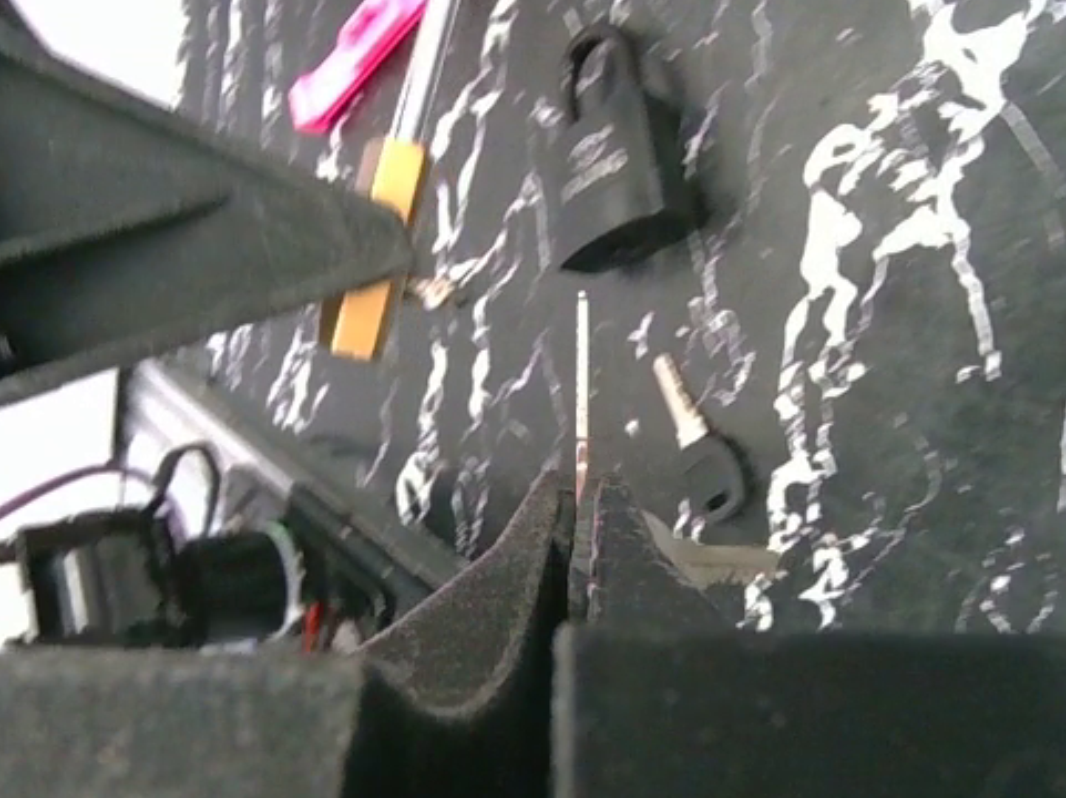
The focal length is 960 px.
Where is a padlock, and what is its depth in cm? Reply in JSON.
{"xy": [626, 202], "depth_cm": 32.2}
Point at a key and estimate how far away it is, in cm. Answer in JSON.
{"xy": [710, 457], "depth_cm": 33.0}
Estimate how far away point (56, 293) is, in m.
0.17
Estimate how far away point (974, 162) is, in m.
0.26
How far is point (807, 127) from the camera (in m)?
0.30
